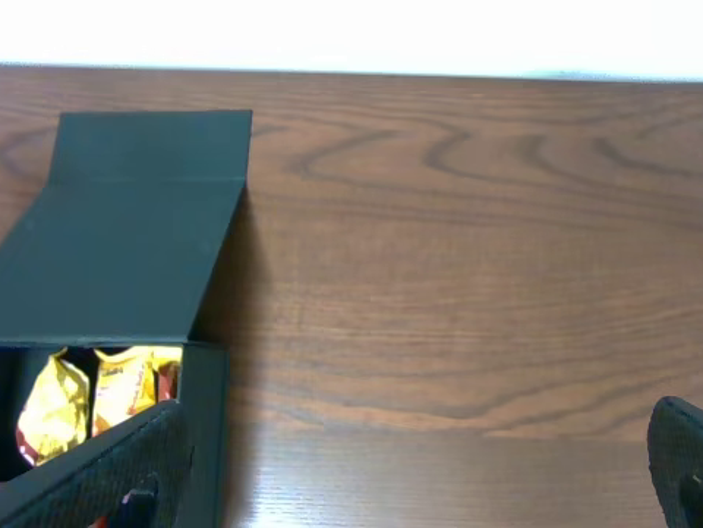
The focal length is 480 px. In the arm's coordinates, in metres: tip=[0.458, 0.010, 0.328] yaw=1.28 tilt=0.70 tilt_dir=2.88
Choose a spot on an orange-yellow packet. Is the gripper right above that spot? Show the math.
Orange-yellow packet: pixel (54, 415)
Where the gripper would land: (421, 403)
Offset right in the picture: about -0.299 m
Offset up in the picture: about -0.013 m
Picture right, in the arm's axes = (cos(yaw), sin(yaw)) = (cos(1.28), sin(1.28)) = (0.287, 0.958)
Picture up, in the arm's axes = (-sin(yaw), cos(yaw)) = (-0.958, 0.287)
Move = offset right * picture right + offset up * picture up = -0.299 * (0.287, 0.958) + (-0.013) * (-0.958, 0.287) = (-0.073, -0.290) m
Target = tip + move = (0.458, 0.010) + (-0.073, -0.290) = (0.385, -0.280) m
Distance to move = sqrt((-0.073)^2 + (-0.290)^2) = 0.299 m
Lined up (within 0.02 m)? 0.299 >= 0.02, so no
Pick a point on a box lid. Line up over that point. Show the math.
Box lid: pixel (93, 277)
Where the gripper would land: (421, 403)
Offset right in the picture: about -0.269 m
Offset up in the picture: about 0.096 m
Picture right, in the arm's axes = (cos(yaw), sin(yaw)) = (cos(1.28), sin(1.28)) = (0.287, 0.958)
Picture up, in the arm's axes = (-sin(yaw), cos(yaw)) = (-0.958, 0.287)
Move = offset right * picture right + offset up * picture up = -0.269 * (0.287, 0.958) + 0.096 * (-0.958, 0.287) = (-0.169, -0.230) m
Target = tip + move = (0.458, 0.010) + (-0.169, -0.230) = (0.289, -0.220) m
Distance to move = sqrt((-0.169)^2 + (-0.230)^2) = 0.285 m
Lined up before moving (within 0.02 m)? 0.285 >= 0.02, so no
